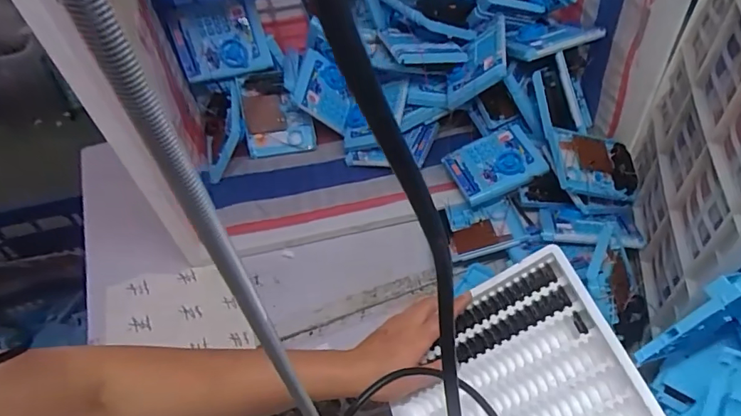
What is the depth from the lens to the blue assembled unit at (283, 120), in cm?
97.1
